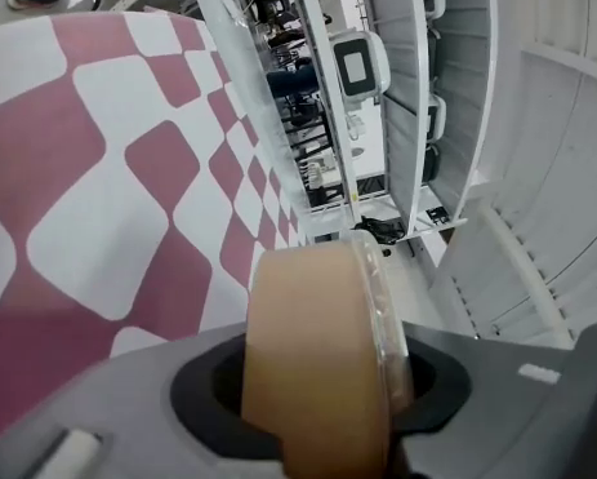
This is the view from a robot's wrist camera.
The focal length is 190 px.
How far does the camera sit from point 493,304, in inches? Close to 90.9in.
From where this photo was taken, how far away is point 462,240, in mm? That's 2893mm.
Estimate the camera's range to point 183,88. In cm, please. It's about 19.5cm away.
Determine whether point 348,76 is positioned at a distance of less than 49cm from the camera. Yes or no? no
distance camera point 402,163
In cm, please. 130.5cm or so.
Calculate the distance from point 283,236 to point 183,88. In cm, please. ~35.7cm
